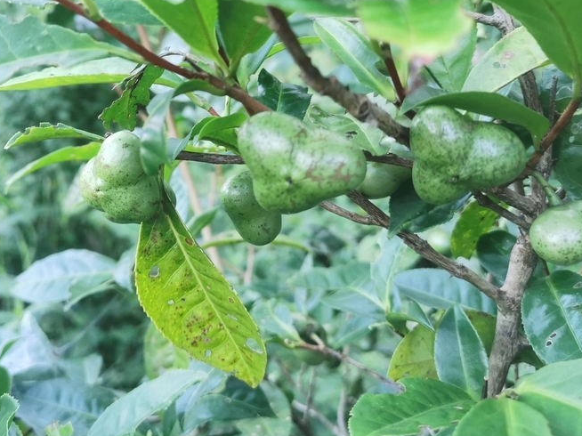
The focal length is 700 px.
(1) In this picture, how far from the camera is the cluster of green fruit at (345, 168), in centimetres?
Solution: 14.6
(2) In this picture, how far from the camera is the dark brown stem at (163, 61), in centimetres?
Solution: 15.9
(3) In this picture, how far from the camera is the single round green fruit at (297, 162), in centimetres?
Solution: 14.7
(4) In this picture, how far from the camera is the spot at pixel (317, 150), in centimetres?
Solution: 14.8
(5) In this picture, how far from the camera is the spot at pixel (391, 158), in centimetres?
Solution: 17.9
(6) In this picture, how far from the camera is the spot at pixel (457, 148), in centimetres?
Solution: 15.4
(7) In this picture, how far from the camera is the spot at pixel (566, 302), in centimetres?
Solution: 18.4
(8) Can you measure the dark brown stem at (163, 61) to the single round green fruit at (297, 162), in centimetres?
Solution: 3.8
